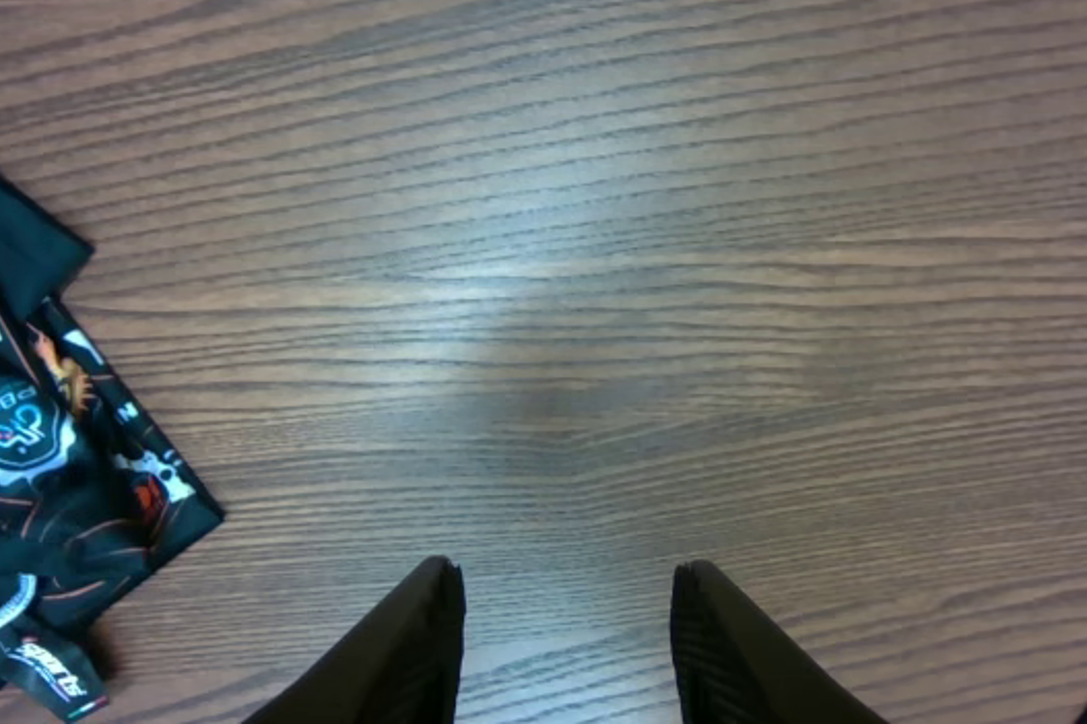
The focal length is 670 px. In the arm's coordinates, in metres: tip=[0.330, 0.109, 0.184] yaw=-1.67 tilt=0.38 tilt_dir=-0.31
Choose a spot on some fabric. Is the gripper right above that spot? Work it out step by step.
Fabric: pixel (60, 498)
Where the gripper would land: (529, 404)
Gap right in the image ≈ -0.183 m
Gap up in the image ≈ -0.034 m
Image right, in the arm's axes = (cos(yaw), sin(yaw)) = (cos(-1.67), sin(-1.67)) = (-0.099, -0.995)
Image up, in the arm's axes = (-sin(yaw), cos(yaw)) = (0.995, -0.099)
Move = gap right * image right + gap up * image up = -0.183 * (-0.099, -0.995) + (-0.034) * (0.995, -0.099) = (-0.016, 0.185) m
New position = tip + move = (0.330, 0.109) + (-0.016, 0.185) = (0.314, 0.294) m
Distance to move = sqrt((-0.016)^2 + 0.185^2) = 0.186 m
Lined up (within 0.02 m)? 0.186 >= 0.02, so no
